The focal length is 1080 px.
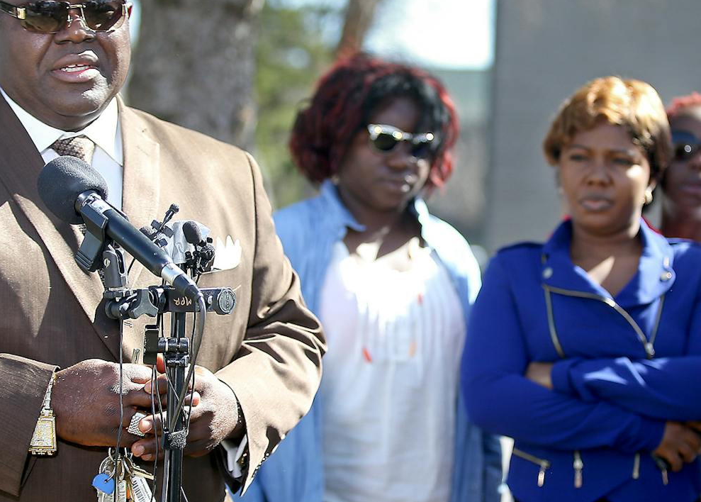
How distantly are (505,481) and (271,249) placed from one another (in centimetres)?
172

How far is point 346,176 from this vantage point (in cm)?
433

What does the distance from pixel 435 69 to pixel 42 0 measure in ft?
76.9

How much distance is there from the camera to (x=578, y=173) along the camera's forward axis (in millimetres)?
3844

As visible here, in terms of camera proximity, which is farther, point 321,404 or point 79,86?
point 321,404

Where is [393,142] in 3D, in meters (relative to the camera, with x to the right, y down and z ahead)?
(0.17, -0.42, 4.19)

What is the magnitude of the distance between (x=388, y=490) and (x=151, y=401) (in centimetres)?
166

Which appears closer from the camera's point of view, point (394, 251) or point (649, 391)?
point (649, 391)

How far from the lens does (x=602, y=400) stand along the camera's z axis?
3.55 metres

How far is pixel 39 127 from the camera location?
9.21 feet

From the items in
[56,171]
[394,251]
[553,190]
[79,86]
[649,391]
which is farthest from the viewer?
[553,190]

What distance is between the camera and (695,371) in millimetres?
3534

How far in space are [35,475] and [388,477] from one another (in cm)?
164

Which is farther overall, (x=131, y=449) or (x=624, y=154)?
(x=624, y=154)

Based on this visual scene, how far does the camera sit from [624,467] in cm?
354

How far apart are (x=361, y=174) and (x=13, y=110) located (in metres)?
1.73

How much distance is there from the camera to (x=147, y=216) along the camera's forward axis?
2826 mm

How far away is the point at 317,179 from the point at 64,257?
199 centimetres

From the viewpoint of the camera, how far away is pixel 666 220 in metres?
4.42

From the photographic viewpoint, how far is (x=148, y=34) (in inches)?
234

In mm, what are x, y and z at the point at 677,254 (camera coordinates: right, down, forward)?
(1143, 10, 3834)

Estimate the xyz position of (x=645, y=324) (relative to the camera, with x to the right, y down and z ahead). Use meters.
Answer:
(0.99, 0.24, 3.67)

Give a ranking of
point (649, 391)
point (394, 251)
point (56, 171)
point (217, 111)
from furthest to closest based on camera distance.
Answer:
point (217, 111) → point (394, 251) → point (649, 391) → point (56, 171)
